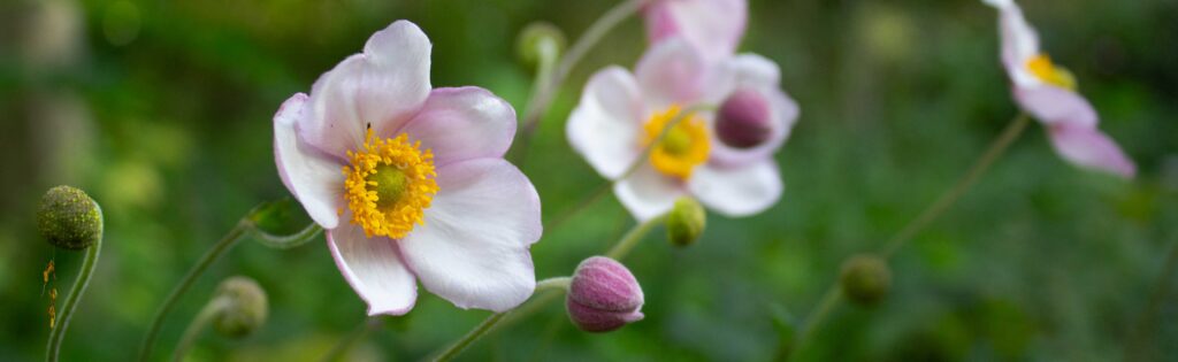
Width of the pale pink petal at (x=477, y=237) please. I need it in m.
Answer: 0.03 m, roughly.
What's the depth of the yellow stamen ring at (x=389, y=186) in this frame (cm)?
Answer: Depth: 35 cm.
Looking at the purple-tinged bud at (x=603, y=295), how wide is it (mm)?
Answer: It measures about 15 mm.
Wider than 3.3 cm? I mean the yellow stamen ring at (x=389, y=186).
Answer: no
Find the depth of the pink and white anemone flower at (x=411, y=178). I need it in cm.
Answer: 36 cm or so.
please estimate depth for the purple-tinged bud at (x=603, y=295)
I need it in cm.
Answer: I'd estimate 33 cm.
